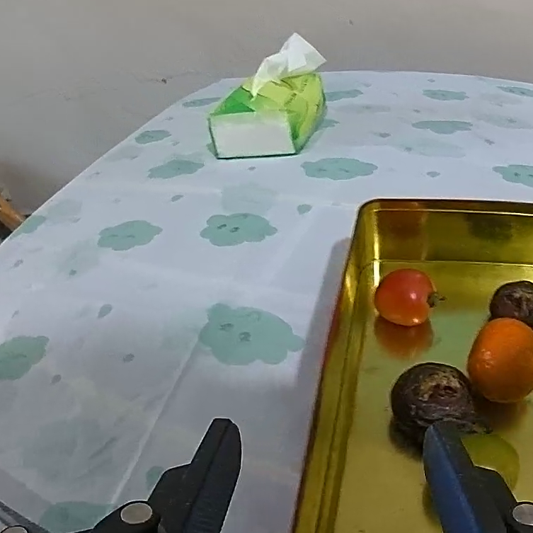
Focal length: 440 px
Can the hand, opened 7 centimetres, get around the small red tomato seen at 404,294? Yes
